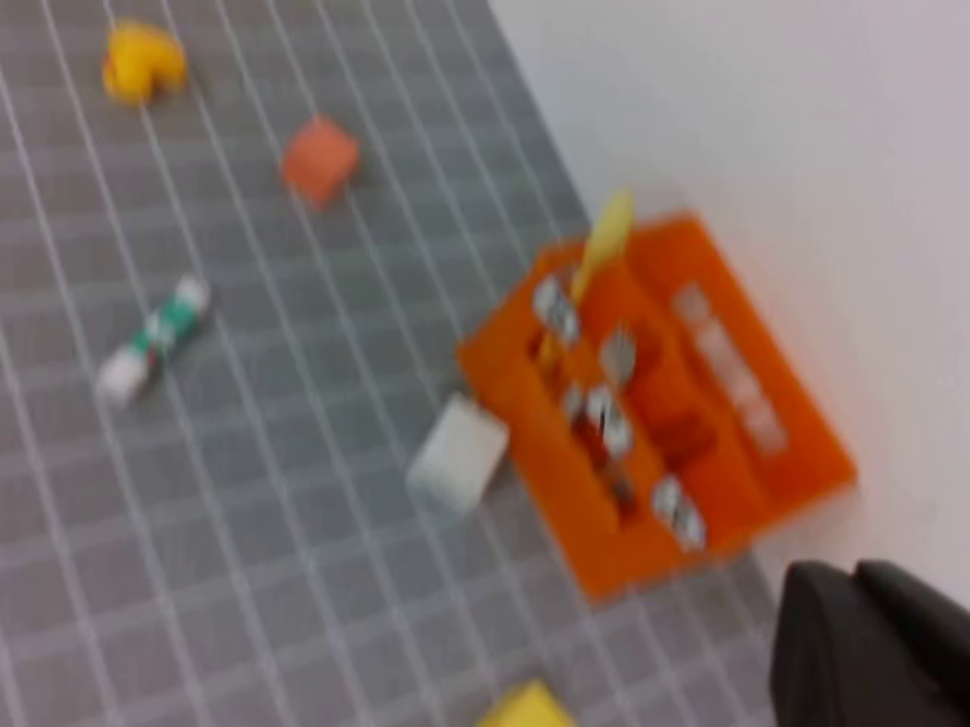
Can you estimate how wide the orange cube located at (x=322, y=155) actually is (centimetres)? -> 4.2 cm
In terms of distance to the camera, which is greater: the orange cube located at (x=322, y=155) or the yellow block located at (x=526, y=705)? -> the orange cube
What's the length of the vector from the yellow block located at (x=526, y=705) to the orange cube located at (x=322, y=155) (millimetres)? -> 373 mm
